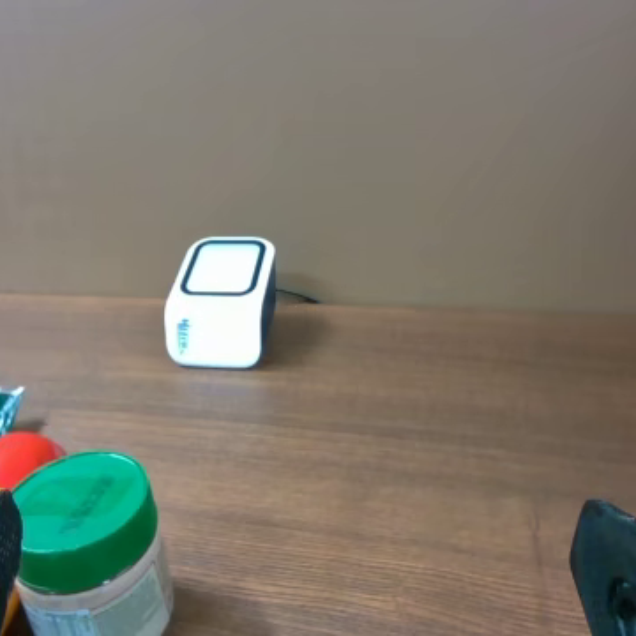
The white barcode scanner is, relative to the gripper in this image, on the left.
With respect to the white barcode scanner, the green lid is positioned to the left in the frame.
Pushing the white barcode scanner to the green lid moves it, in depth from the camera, closer
